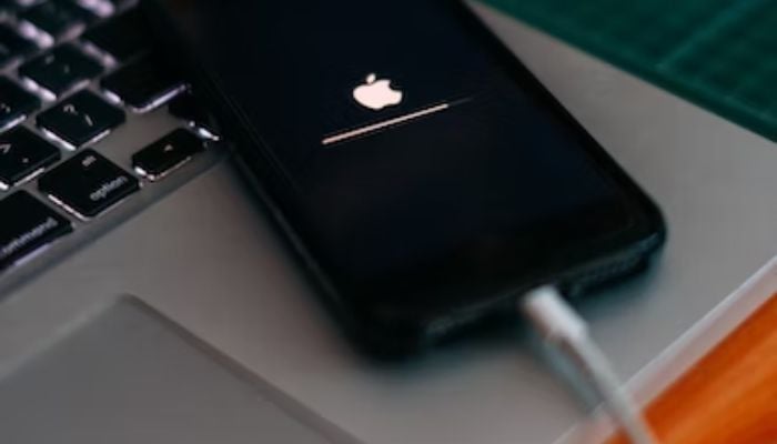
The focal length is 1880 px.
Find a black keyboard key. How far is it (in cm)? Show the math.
Position in the image: (88, 184)
Endpoints: (38, 184), (139, 184)
Apparent size = 139 − 38 = 101 px
Physical size ≈ 1.9 cm
Depth = focal length × physical size / apparent size = 1880 × 1.9 / 101 = 35.4 cm
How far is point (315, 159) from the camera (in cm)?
33.7
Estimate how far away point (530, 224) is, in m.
0.322
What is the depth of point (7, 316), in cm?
33.7
